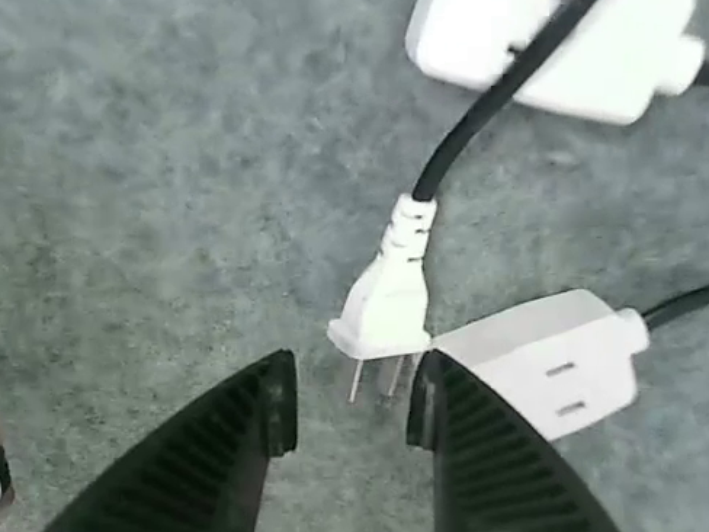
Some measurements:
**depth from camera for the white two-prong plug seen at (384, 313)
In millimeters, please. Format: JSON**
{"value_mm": 162}

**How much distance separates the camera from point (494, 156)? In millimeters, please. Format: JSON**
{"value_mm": 156}

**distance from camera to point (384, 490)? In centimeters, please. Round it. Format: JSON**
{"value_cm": 20}

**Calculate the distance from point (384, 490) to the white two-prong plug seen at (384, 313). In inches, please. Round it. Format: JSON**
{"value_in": 3}

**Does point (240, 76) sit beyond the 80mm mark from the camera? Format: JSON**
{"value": true}

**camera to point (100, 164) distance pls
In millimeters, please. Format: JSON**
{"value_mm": 150}

